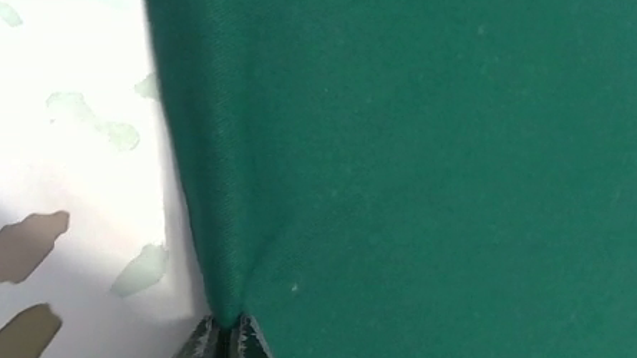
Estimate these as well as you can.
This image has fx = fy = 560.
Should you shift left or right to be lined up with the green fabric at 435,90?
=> right
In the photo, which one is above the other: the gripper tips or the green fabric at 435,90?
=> the green fabric at 435,90
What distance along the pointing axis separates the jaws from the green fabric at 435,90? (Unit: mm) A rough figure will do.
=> approx. 67 mm
